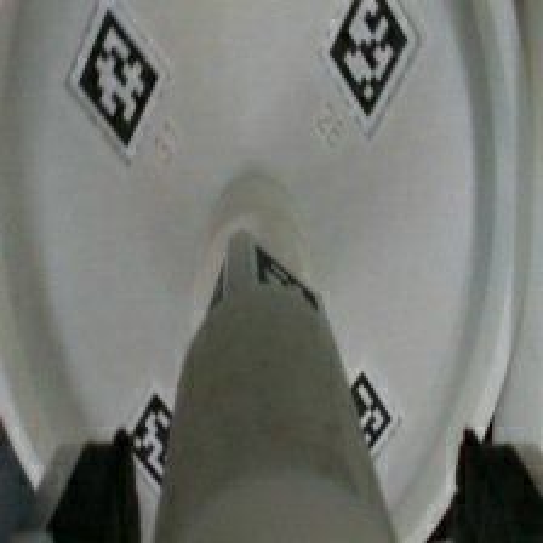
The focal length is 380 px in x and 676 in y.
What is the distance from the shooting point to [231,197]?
0.145 metres

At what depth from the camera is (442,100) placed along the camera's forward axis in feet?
0.466

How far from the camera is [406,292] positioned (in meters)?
0.159

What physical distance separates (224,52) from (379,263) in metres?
0.076

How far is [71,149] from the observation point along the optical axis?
14.0cm

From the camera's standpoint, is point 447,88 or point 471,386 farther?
point 471,386

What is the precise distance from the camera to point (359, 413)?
0.171m

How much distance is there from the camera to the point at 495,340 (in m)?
0.153

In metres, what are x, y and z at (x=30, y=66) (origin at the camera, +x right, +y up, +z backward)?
(-0.085, 0.039, -0.132)

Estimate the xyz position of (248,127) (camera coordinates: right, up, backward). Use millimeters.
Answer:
(-10, 29, -142)

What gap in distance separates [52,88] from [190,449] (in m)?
0.109

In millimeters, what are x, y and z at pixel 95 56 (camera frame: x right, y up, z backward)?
(-62, 41, -134)

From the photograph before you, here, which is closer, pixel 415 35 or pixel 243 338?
pixel 243 338

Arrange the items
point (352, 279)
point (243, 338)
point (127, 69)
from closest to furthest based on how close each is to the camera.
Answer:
1. point (243, 338)
2. point (127, 69)
3. point (352, 279)

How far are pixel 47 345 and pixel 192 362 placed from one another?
0.109 meters

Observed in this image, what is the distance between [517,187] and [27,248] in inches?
7.15

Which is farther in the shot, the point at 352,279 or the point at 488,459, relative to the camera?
the point at 352,279

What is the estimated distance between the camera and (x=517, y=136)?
0.134m

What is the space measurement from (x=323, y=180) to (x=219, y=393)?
89mm

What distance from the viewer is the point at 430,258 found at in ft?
0.512

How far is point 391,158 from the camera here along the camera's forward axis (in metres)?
0.147

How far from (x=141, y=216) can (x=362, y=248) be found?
0.285ft

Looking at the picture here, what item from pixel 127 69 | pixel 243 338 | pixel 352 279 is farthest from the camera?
pixel 352 279
